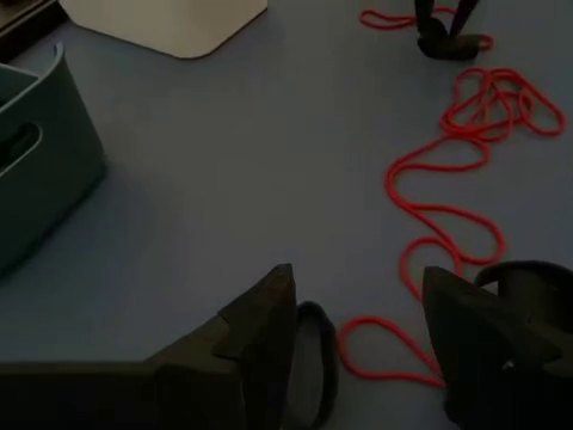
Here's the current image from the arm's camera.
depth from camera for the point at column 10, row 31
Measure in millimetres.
381 mm
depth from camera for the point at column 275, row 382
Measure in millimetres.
82 mm
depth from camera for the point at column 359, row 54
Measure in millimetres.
328 mm
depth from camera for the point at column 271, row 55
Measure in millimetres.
341 mm
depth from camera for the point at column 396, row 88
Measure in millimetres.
295 mm
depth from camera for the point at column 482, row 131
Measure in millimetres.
256 mm
